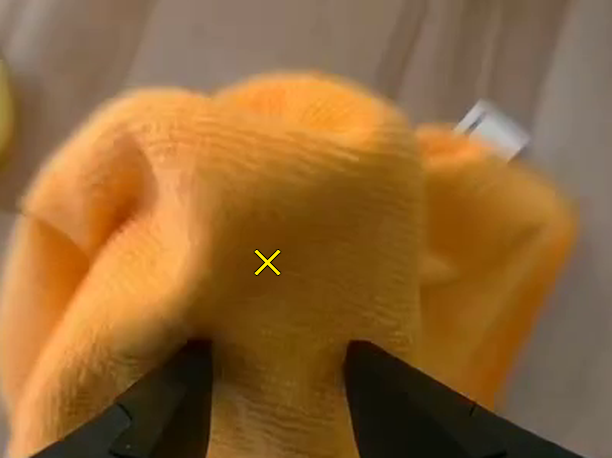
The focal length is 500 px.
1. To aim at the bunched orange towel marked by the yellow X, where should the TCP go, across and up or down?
Left: 0.5 cm, up: 2.7 cm.
